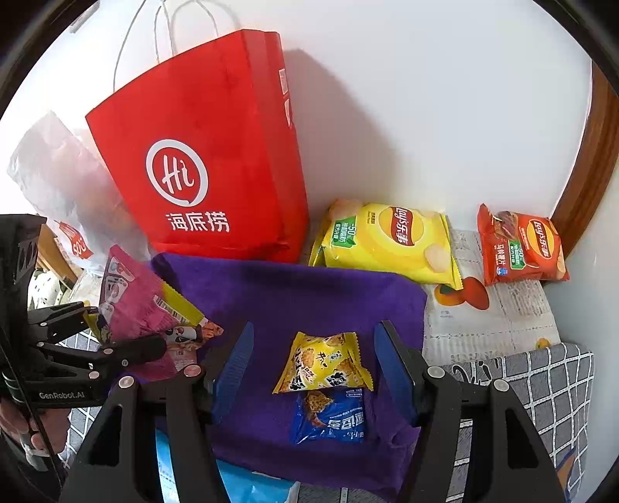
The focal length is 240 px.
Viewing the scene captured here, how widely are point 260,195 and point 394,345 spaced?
0.173 m

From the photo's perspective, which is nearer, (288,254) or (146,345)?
(146,345)

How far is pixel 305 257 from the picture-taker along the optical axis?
302 millimetres

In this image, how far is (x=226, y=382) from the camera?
0.243 ft

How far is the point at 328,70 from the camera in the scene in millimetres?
199

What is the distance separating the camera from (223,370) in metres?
0.075

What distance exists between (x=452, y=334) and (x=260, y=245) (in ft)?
0.781

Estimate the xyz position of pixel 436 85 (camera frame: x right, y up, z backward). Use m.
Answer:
(0.139, 0.203, -0.188)

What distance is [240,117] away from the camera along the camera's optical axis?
0.151 m

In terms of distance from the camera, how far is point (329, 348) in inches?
6.71

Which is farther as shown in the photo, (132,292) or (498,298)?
(498,298)

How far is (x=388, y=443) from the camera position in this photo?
0.441 feet

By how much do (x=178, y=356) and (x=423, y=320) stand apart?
0.234m

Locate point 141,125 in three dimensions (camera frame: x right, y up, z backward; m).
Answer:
(-0.168, 0.134, -0.157)

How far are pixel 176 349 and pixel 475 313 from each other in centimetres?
32.3

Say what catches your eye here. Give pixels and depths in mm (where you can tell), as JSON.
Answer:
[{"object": "white plastic bag", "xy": [58, 178]}, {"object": "orange chip bag", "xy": [522, 248]}, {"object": "red paper bag", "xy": [209, 155], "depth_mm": 183}, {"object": "small yellow packet", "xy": [321, 364], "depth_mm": 173}, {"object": "yellow chip bag", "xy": [387, 240], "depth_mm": 271}, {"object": "purple cloth", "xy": [294, 294], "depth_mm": 270}]

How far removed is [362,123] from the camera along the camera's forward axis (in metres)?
0.246

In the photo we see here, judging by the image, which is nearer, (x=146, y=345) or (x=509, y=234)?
(x=146, y=345)
